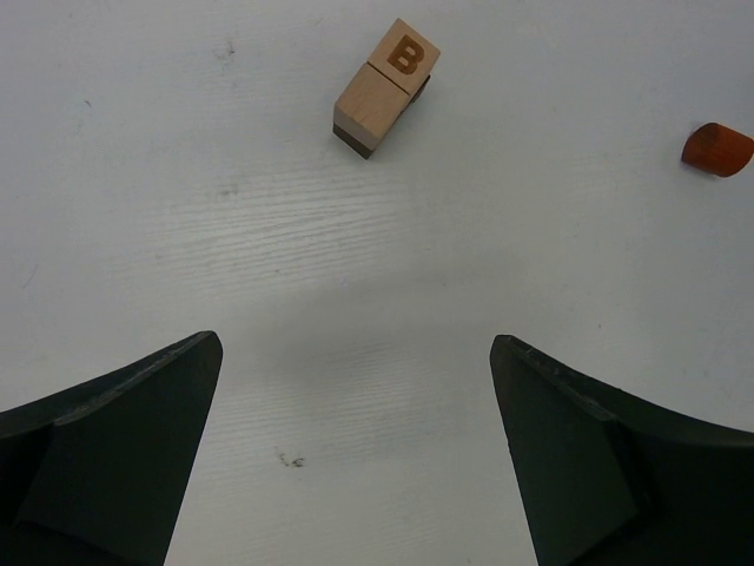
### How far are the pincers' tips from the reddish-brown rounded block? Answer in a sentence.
From the fingertips, the distance to the reddish-brown rounded block comes to 11.9 in.

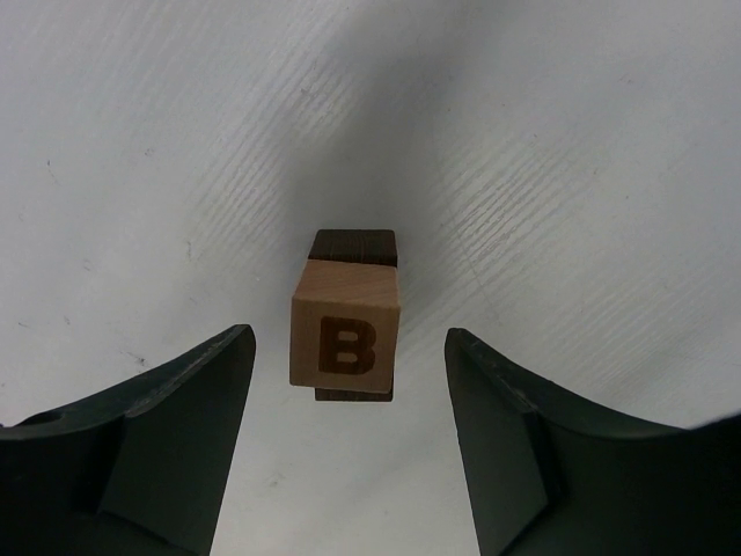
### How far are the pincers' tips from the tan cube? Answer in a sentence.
From the fingertips, the distance to the tan cube comes to 1.2 in.

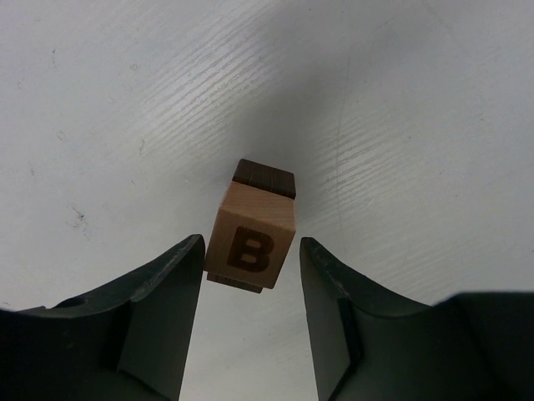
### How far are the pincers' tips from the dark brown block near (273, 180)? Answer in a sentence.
From the fingertips, the distance to the dark brown block near (273, 180) comes to 1.2 in.

